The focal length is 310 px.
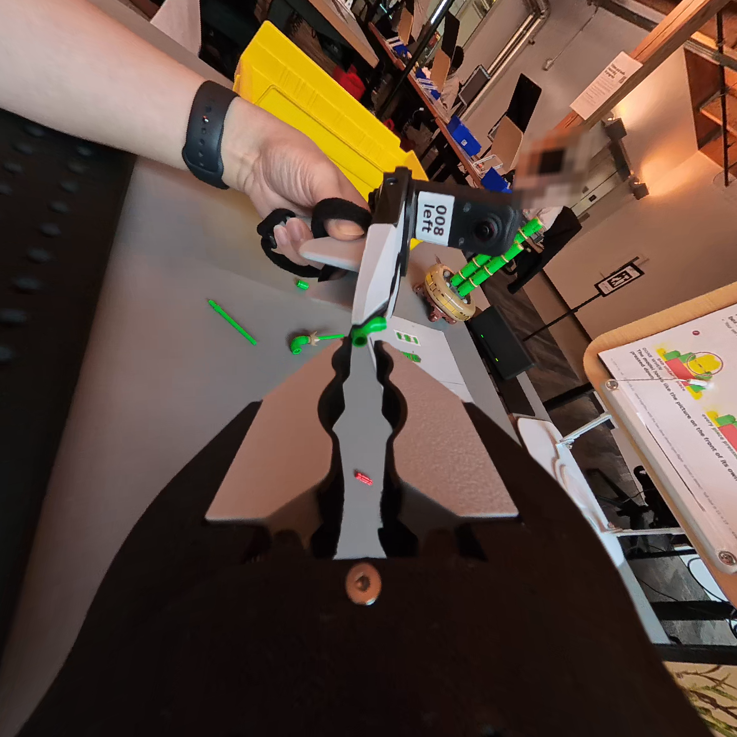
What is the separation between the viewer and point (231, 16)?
1.312 metres

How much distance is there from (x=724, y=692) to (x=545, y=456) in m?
0.269

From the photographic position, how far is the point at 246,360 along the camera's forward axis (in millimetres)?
241

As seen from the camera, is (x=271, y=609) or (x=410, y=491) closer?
(x=271, y=609)

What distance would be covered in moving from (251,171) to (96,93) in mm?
95

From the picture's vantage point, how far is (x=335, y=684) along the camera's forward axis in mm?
40

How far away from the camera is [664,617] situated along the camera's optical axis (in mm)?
1382

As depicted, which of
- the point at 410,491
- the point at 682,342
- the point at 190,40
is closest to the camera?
the point at 410,491

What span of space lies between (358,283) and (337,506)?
0.159m

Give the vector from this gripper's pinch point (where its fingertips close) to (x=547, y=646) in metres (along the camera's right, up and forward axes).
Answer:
(0.027, -0.052, -0.110)

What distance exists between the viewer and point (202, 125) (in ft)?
0.692

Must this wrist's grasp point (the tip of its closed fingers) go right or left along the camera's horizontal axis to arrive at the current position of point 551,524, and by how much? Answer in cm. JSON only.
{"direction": "right", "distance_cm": 3.9}

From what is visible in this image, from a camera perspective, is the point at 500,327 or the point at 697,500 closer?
the point at 697,500

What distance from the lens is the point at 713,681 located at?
10.05 inches

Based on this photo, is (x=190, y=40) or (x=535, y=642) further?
(x=190, y=40)

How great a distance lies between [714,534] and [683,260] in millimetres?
6692

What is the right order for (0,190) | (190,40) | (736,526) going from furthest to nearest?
(190,40) → (736,526) → (0,190)

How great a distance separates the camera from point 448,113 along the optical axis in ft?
9.402

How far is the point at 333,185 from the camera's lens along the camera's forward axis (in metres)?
0.202

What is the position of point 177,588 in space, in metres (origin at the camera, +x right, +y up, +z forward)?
(-0.033, -0.038, 0.053)

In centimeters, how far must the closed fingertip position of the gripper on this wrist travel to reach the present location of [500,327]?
46.1

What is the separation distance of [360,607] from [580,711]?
30mm

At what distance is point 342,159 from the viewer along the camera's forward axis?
1.204 feet

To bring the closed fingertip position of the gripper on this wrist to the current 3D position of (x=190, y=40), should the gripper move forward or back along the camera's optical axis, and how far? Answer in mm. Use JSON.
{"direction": "forward", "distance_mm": 839}

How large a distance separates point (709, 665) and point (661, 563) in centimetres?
327.2

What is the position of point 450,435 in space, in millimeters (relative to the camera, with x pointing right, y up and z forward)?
(22, -18, 83)

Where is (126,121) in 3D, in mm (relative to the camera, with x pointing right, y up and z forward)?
(-161, 165, 206)
